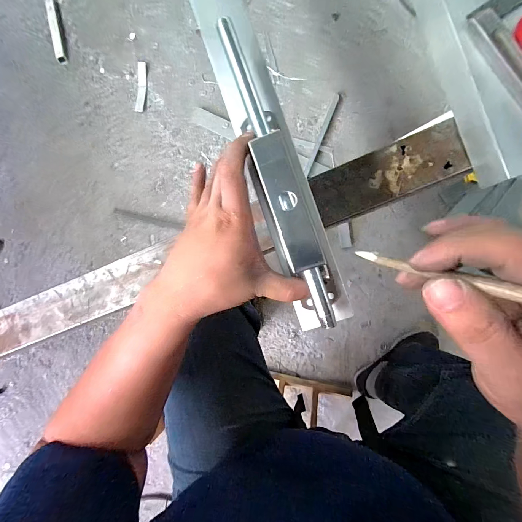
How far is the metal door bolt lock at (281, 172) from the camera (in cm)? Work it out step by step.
Edge pixels: (218, 21), (328, 327)
True span ≈ 28.5 cm
Span in pixels = sqrt((328 - 218)^2 + (327 - 21)^2) = 325 px
Focal length ≈ 260 px
Depth = focal length * true span / span in pixels = 260 * 28.5 / 325 = 22.8 cm
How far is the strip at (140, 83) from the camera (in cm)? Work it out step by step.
Edge pixels: (143, 61), (139, 112)
True span ≈ 17.4 cm
Span in pixels = sqrt((143 - 139)^2 + (112 - 61)^2) = 51 px
Depth = focal length * true span / span in pixels = 260 * 17.4 / 51 = 88.7 cm
